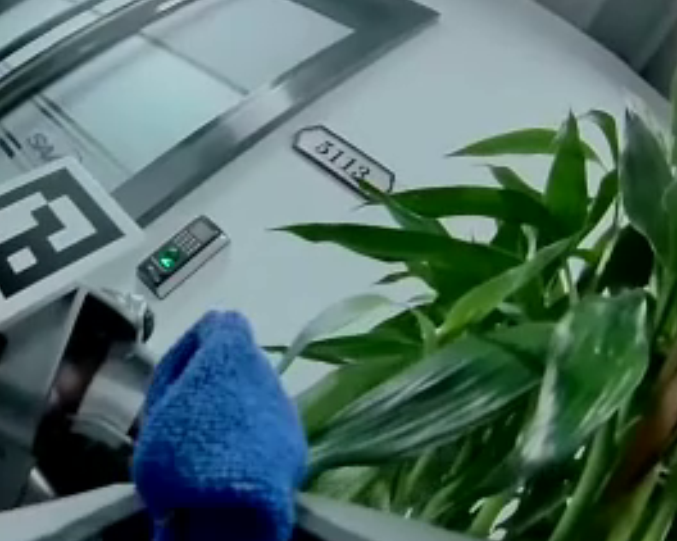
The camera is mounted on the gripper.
Question: What's the spatial distance between pixel (208, 293) and pixel (88, 88)? Report lengths in mm.
Answer: 888

Question: Give the depth of pixel (208, 293) relative to the camera. Report lengths in mm.
Answer: 710

Question: what is distance between pixel (280, 52) and pixel (434, 429)
Report lengths in mm.
Answer: 1299

Question: Please determine how far apart pixel (511, 24) and pixel (396, 19) are. Report lengths in mm.
Answer: 537

Question: Please report the distance between the lens and pixel (396, 19). Report lengths in mm.
Answer: 1282

Question: Relative to the camera, is pixel (88, 88) farther off than pixel (434, 429)? (yes/no)
Answer: Yes

